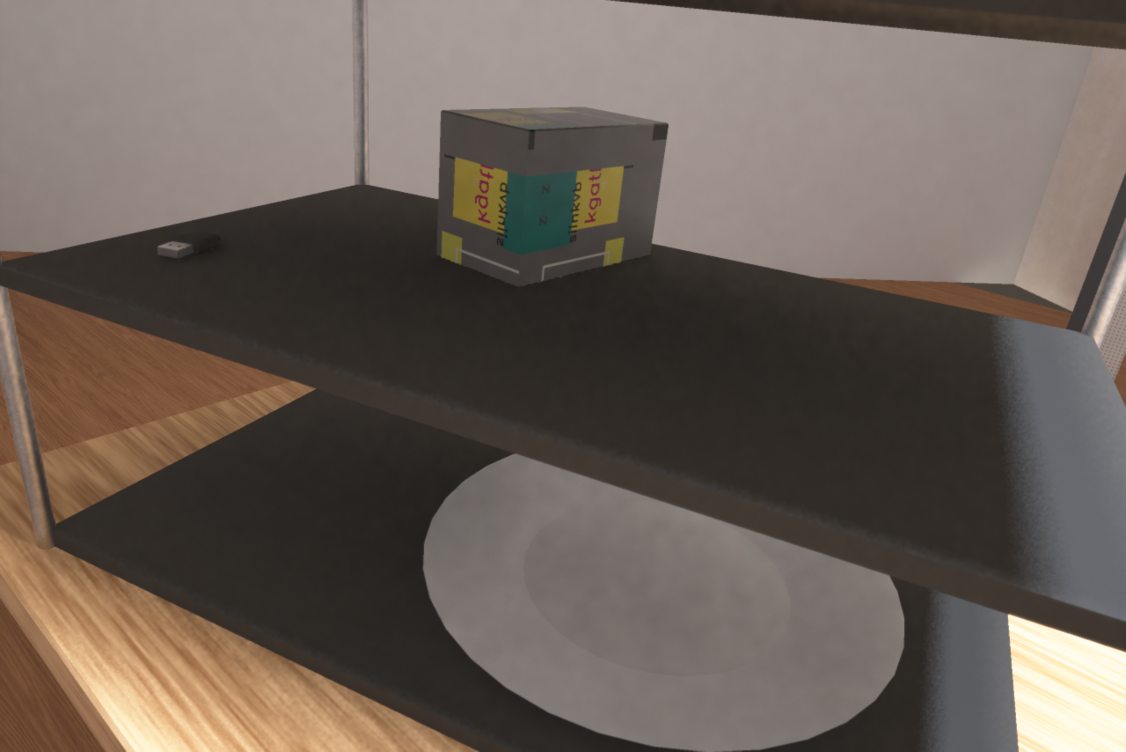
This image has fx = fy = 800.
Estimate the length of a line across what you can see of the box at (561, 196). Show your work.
Actual size ≈ 13.1 cm
Edges: (438, 193), (657, 199)
Size in pixels = sqrt((657 - 438)^2 + (199 - 193)^2) = 219 px
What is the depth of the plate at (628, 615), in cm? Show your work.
Actual size ≈ 22.9 cm
Edges: (424, 549), (876, 697)
Size in pixels = sqrt((876 - 424)^2 + (697 - 549)^2) = 476 px
Depth = focal length * actual size / size in pixels = 800 * 22.9 / 476 = 38.5 cm
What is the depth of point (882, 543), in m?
0.233
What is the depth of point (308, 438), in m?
0.550
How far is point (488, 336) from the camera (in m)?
0.350
